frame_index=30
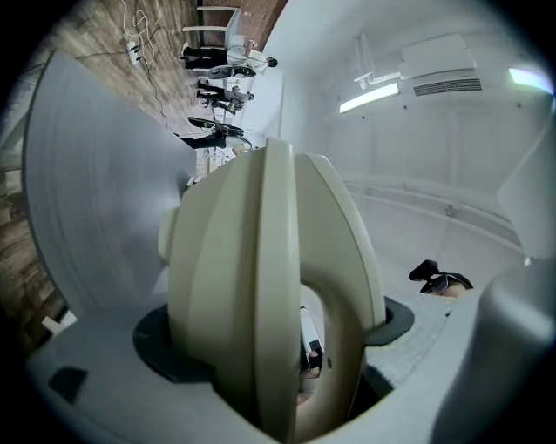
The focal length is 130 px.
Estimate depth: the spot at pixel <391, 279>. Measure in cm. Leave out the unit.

190

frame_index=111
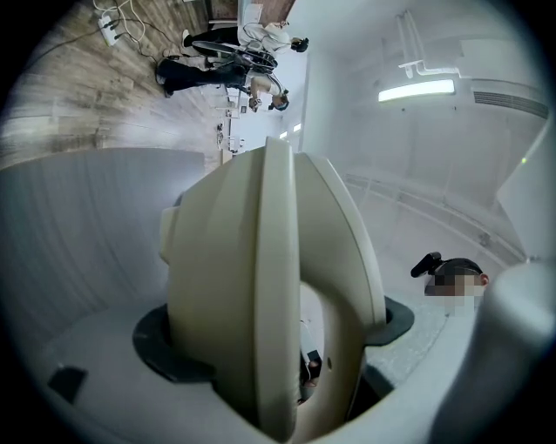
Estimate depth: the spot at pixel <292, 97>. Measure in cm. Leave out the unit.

394

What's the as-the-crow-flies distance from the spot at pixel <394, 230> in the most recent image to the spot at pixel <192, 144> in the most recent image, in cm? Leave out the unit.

403

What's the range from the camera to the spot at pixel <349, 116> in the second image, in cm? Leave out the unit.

223

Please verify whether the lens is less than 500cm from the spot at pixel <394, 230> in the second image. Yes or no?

Yes.

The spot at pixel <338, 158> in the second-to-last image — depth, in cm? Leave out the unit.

282

